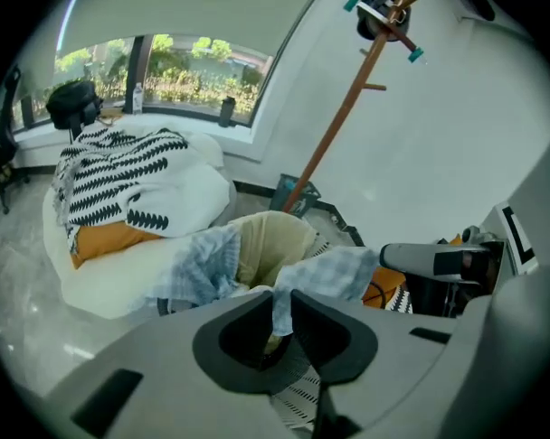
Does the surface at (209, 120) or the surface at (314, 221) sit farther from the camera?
That's the surface at (314, 221).
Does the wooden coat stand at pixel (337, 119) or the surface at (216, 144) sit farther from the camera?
That's the surface at (216, 144).
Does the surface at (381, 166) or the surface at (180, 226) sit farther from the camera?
That's the surface at (381, 166).
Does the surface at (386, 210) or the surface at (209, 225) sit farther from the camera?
That's the surface at (386, 210).
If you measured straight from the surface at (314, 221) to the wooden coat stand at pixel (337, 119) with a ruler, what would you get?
That's roughly 857 millimetres.
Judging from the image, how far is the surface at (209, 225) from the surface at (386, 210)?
Roughly 1205 millimetres.
